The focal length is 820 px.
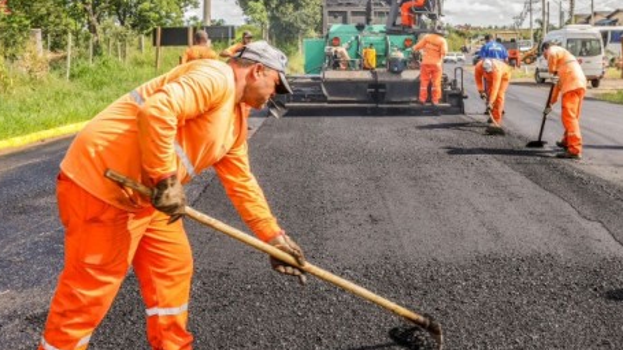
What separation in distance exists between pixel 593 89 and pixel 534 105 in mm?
10252

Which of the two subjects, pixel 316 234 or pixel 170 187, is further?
pixel 316 234

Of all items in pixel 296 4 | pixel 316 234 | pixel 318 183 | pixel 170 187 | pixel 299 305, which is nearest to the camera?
pixel 170 187

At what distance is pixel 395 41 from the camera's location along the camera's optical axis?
15347 mm

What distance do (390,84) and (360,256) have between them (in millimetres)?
9242

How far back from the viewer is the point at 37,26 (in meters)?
27.3

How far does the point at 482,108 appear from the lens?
17013 millimetres

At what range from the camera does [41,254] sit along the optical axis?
18.3 ft

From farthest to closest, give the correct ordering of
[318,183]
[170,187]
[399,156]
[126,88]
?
[126,88] > [399,156] > [318,183] > [170,187]

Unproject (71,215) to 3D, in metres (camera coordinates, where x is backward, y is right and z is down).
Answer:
(-3.00, -0.88, 0.15)

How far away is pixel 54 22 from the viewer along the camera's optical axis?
26.4 m

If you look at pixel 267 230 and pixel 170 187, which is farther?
pixel 267 230

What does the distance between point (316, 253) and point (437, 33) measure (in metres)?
9.62

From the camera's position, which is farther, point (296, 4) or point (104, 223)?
point (296, 4)

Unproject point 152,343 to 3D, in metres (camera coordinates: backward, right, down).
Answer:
(-3.40, -0.66, 0.71)

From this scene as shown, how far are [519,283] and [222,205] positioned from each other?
3.03 m

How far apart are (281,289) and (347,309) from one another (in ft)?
1.75

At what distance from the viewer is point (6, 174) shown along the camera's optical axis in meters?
9.05

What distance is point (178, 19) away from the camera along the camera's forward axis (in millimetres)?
32037

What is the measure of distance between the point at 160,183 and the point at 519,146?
27.8 feet

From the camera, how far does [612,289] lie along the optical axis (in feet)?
15.5

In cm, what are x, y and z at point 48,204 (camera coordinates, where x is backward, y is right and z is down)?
(-738, -238, 27)

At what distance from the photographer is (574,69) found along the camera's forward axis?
32.9ft
